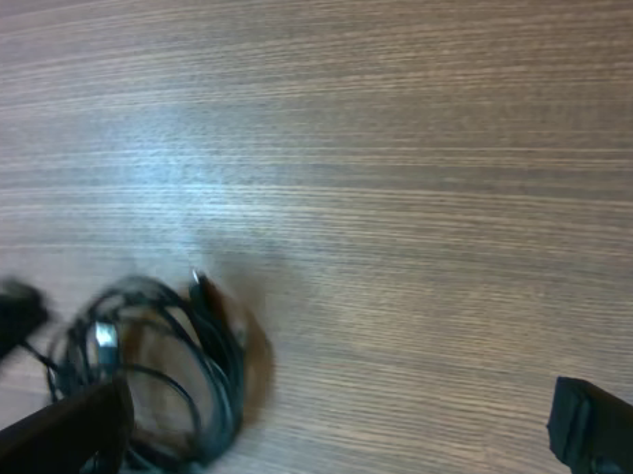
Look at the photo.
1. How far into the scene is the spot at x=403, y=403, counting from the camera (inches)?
9.6 inches.
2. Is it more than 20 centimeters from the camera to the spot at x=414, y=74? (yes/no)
Yes.
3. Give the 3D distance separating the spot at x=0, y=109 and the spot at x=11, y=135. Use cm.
2.5 centimeters.
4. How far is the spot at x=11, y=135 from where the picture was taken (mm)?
357 millimeters.
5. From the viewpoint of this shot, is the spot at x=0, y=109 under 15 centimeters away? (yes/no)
No.
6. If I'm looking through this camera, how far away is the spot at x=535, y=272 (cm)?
22.4 centimeters.
